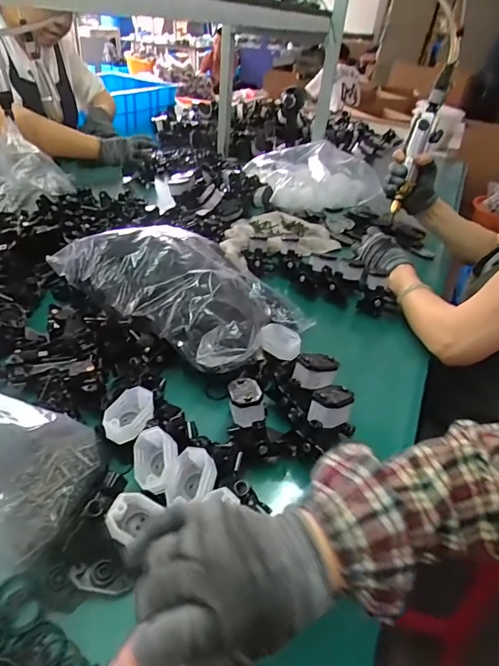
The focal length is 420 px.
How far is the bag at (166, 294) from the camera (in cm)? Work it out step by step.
Edge pixels: (47, 258), (311, 326)
Physical span ≈ 38.3 cm
Apparent span = √((311 − 47)² + (326 − 258)²) = 273 px
Distance from the camera = focal length × physical span / apparent span = 420 × 38.3 / 273 = 58.9 cm
